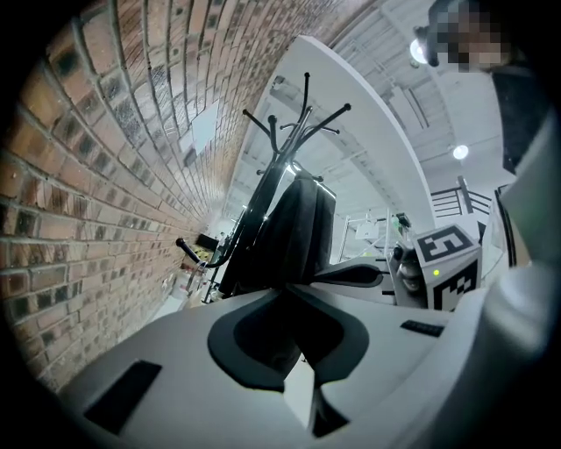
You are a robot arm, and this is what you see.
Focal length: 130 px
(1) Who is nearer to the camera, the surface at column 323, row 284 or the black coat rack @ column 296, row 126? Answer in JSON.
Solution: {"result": "surface at column 323, row 284"}
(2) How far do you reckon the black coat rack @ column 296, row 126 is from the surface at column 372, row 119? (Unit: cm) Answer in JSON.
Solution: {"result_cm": 132.0}
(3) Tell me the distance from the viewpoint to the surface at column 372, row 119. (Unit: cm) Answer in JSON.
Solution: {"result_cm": 100.4}
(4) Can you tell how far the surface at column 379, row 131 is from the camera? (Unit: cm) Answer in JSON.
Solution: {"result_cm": 108.6}
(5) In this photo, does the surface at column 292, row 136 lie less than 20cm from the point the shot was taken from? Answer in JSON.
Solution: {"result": false}
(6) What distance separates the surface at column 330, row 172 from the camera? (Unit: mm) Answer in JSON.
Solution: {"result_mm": 2257}
